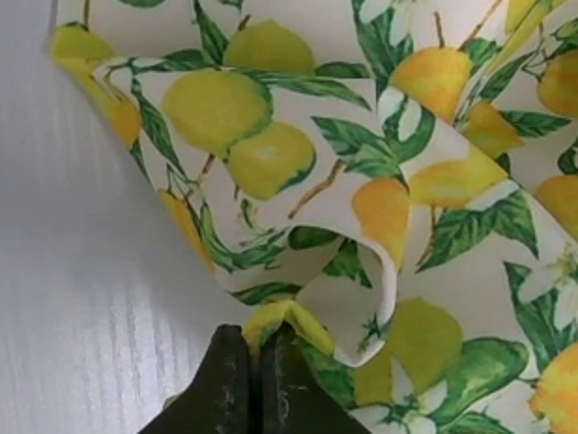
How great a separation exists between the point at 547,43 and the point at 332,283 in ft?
0.296

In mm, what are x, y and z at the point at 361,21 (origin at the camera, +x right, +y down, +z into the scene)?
(16, -43, 165)

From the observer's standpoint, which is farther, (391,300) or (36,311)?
(36,311)

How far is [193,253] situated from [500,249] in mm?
77

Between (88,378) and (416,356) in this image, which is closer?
(416,356)

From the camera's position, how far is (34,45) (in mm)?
168

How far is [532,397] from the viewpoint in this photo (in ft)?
0.502

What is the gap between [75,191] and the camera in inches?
7.00

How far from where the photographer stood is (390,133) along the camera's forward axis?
0.516 ft

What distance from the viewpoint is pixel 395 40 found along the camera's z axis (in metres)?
0.167

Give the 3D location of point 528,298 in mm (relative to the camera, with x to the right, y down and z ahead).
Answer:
(50, 17, 154)

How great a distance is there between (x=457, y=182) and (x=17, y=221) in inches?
4.09

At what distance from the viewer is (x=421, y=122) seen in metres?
0.160

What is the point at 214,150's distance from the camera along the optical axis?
14.7 centimetres

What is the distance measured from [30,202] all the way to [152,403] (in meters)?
0.063

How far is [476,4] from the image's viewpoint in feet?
0.550

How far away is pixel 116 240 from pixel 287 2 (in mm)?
71

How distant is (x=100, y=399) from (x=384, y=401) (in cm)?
8.4

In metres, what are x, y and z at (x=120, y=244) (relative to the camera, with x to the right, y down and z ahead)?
(-0.043, 0.007, 0.183)

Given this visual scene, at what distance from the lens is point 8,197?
0.571 ft
